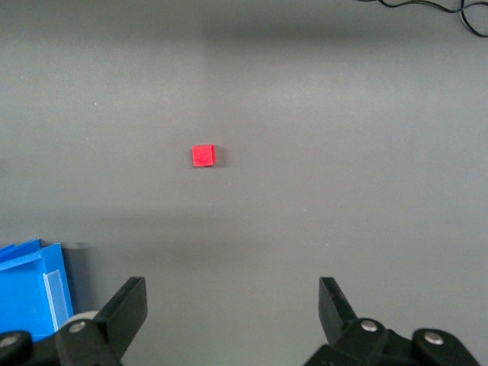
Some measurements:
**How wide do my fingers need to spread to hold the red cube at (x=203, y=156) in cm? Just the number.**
4.6

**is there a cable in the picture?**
yes, there's a black cable in the top right corner.

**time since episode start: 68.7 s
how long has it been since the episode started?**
it's been 68.7 seconds since the episode started.

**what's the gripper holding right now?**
it doesn't seem to be holding anything, since the space between its fingers is empty.

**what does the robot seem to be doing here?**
it looks like it may be about to pick up the small red cube, perhaps to put it in the blue container.

